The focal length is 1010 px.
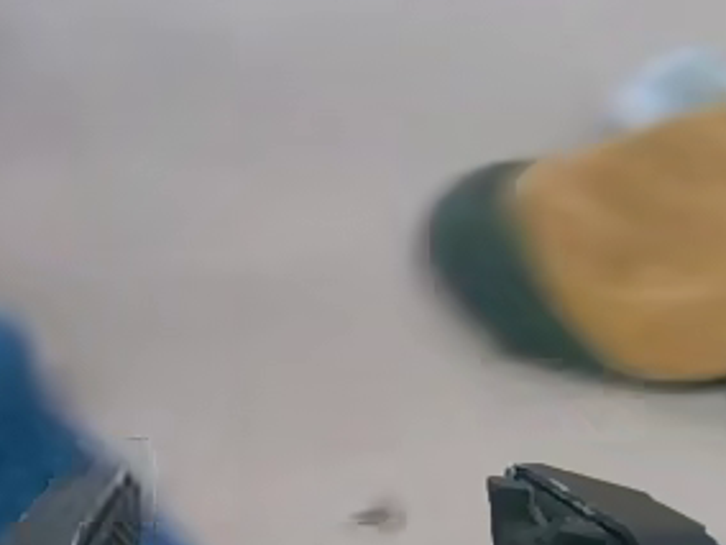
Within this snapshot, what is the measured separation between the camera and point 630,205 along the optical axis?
0.861 feet

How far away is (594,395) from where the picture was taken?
0.230 meters

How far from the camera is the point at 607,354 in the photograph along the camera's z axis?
0.734 ft

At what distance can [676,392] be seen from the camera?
0.237m

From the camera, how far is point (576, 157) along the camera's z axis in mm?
267

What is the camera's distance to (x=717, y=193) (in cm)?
27.1

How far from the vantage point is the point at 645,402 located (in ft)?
0.760

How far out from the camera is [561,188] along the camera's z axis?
0.259 meters

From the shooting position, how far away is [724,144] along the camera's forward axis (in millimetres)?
285

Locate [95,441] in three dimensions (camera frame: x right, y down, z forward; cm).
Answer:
(-5.2, 3.2, 18.9)
